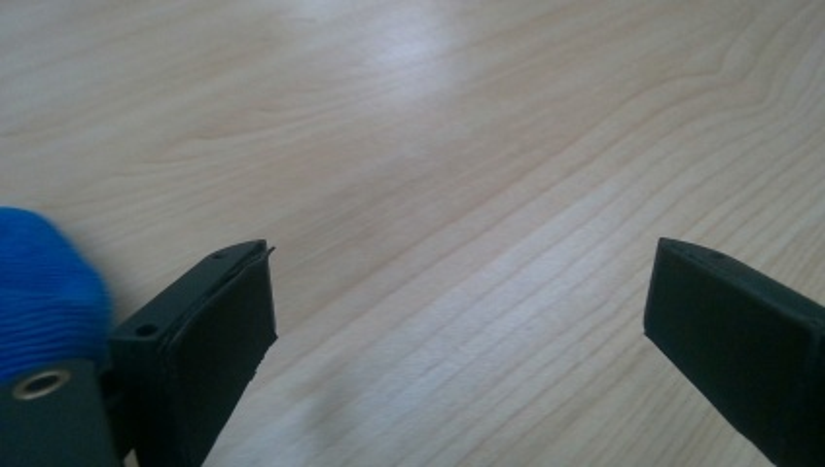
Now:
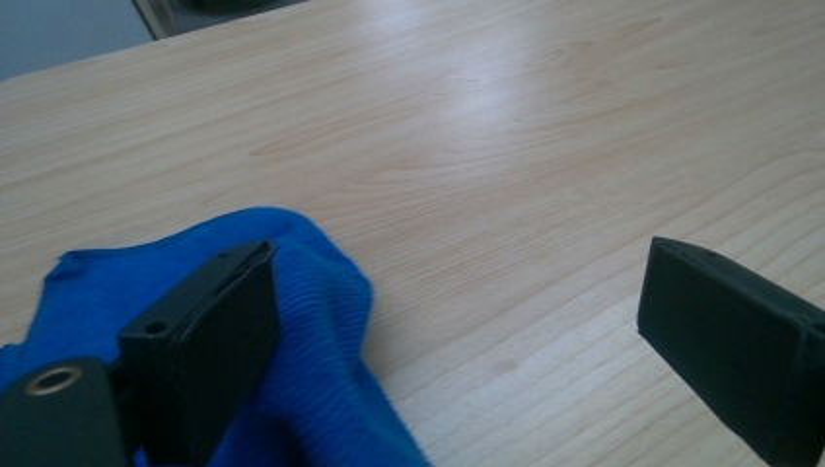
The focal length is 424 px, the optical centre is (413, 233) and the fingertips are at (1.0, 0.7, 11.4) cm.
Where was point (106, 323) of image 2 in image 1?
out of view
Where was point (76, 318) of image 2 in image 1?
out of view
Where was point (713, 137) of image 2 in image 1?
[582, 68]
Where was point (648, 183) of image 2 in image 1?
[505, 130]
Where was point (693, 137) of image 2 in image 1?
[560, 69]
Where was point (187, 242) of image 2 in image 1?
out of view
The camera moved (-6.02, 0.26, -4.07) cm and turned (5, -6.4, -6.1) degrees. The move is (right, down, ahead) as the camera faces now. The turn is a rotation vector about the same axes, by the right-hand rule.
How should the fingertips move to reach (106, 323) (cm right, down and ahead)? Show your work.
Same point in image 1: out of view, so can't triangulate
Depth ≈ 18.0 cm
Right of the camera ≈ -13.2 cm
Down from the camera ≈ 3.9 cm
From the fingertips = (right, down, depth) − fingertips = (-13.2, 3.9, 18.0) − (1.0, 0.7, 11.4) = (-14.2, 3.2, 6.6) cm
Between the fingers? no
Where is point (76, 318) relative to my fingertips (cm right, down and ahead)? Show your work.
Same point in image 1: out of view, so can't triangulate
Depth ≈ 18.2 cm
Right of the camera = (x − centre x) × depth / focal length = (76 − 413) × 18.2 / 424 = -14.5 cm
Down from the camera = (y − centre y) × depth / focal length = (318 − 233) × 18.2 / 424 = 3.6 cm
From the fingertips = (right, down, depth) − fingertips = (-14.5, 3.6, 18.2) − (1.0, 0.7, 11.4) = (-15.5, 2.9, 6.8) cm
Between the fingers? no
